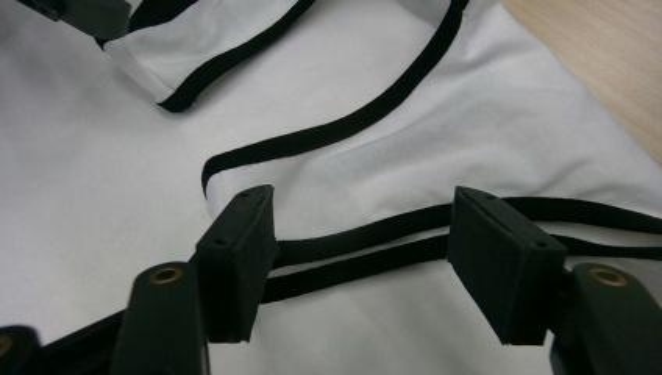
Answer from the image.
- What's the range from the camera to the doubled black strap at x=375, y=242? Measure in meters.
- 0.127 m
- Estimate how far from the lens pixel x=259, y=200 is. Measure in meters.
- 0.090 m
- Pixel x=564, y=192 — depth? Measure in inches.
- 5.4 in
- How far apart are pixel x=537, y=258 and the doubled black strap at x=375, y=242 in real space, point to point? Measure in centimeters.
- 6.7 cm
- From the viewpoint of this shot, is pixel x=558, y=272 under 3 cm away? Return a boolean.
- false
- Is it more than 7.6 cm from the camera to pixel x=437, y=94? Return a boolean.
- true
